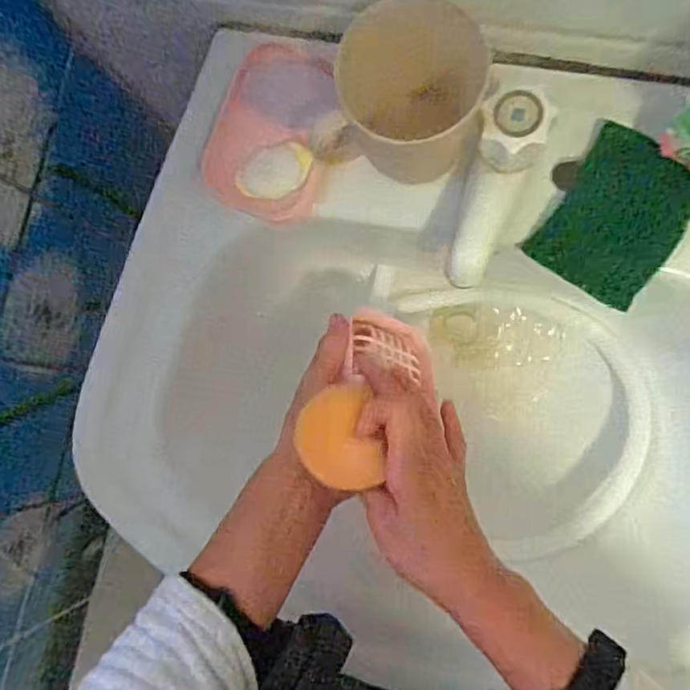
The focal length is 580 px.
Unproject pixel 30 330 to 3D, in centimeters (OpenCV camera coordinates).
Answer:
(-30.2, -1.3, 56.2)

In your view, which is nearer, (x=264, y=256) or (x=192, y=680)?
(x=192, y=680)

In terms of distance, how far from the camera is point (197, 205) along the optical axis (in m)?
0.47

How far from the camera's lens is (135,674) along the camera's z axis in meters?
0.29

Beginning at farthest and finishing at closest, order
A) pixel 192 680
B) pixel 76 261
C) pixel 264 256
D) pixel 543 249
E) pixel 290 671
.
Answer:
pixel 76 261
pixel 264 256
pixel 543 249
pixel 290 671
pixel 192 680

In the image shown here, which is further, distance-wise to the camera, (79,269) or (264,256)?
(79,269)

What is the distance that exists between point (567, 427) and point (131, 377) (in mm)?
384

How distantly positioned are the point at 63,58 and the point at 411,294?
381 mm

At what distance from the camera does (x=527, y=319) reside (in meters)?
0.55

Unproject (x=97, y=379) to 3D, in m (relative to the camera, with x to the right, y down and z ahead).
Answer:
(-0.196, 0.028, 0.463)

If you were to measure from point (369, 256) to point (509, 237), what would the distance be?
7.23 inches

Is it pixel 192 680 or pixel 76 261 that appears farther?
pixel 76 261

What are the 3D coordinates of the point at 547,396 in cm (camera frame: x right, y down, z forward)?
(18.9, 4.8, 54.5)

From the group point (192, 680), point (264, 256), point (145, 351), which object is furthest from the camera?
point (264, 256)

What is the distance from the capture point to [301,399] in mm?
405

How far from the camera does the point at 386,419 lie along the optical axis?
0.37 metres

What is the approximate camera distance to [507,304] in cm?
55.7

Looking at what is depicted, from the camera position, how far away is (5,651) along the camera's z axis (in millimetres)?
621

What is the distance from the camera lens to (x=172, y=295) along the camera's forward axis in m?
0.48

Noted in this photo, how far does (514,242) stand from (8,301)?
44.0cm

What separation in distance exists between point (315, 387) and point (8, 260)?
1.026 feet

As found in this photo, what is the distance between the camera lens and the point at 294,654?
34.7 cm

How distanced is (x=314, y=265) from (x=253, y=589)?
31.8 centimetres
